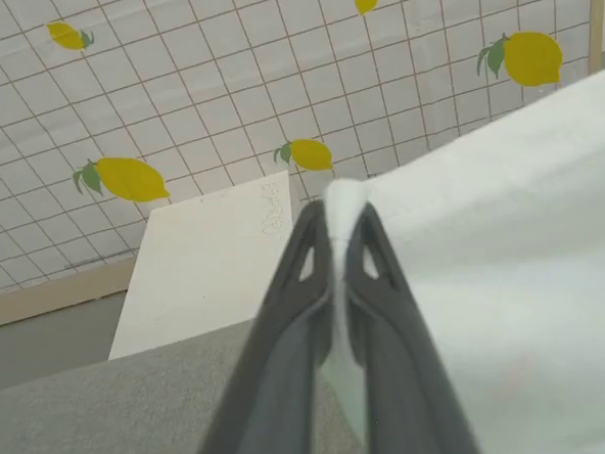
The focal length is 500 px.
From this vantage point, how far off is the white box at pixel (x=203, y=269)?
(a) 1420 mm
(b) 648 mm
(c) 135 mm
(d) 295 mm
(b)
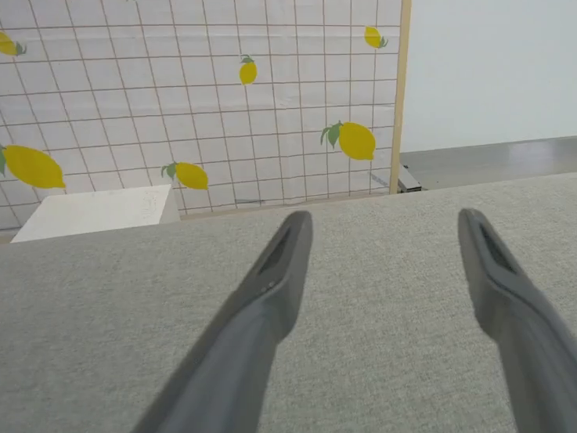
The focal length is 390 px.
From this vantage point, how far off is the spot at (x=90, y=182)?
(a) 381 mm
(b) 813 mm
(b)
